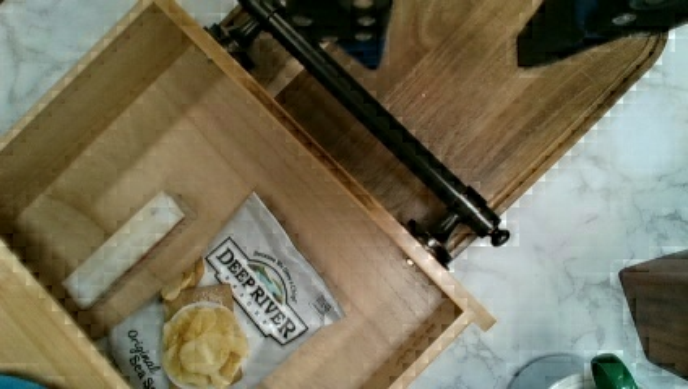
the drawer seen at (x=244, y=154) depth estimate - 45.7 cm
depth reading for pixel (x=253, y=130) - 45.9 cm
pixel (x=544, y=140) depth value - 45.0 cm
